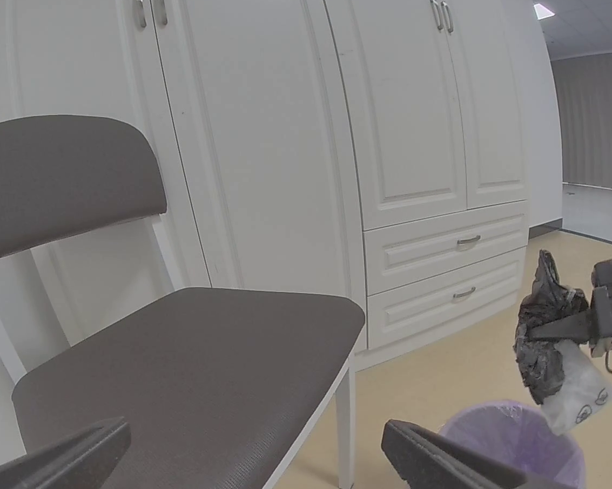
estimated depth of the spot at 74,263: 0.49m
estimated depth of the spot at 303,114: 0.63m
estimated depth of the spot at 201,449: 0.15m
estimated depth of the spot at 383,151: 0.72m
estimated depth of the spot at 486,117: 0.83m
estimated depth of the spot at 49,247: 0.46m
